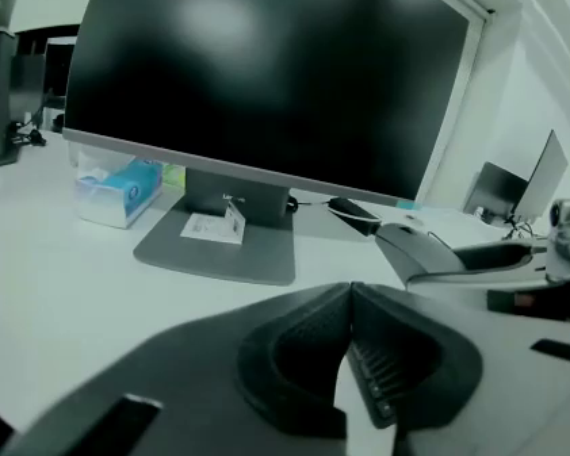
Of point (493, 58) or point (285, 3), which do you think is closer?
point (285, 3)

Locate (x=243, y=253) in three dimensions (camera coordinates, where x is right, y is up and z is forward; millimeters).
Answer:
(-58, -36, 298)

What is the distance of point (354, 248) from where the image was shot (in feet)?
1.20

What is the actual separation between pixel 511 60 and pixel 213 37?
1062 millimetres

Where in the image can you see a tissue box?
(117, 191)

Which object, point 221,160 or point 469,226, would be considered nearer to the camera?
point 221,160

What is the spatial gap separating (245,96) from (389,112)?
17.4cm

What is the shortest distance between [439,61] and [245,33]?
9.84 inches

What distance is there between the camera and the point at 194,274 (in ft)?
0.86

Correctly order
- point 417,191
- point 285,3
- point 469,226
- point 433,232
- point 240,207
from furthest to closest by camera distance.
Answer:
1. point 469,226
2. point 433,232
3. point 240,207
4. point 417,191
5. point 285,3

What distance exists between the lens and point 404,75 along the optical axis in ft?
0.57

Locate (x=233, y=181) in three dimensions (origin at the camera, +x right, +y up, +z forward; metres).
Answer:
(-0.083, 0.070, 0.326)

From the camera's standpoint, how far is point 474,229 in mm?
529

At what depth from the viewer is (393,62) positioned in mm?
169

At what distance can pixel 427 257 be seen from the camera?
0.14 m

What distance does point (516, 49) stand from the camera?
0.868 feet

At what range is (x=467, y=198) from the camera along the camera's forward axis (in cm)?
60.1

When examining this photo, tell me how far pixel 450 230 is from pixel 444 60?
1.672 feet
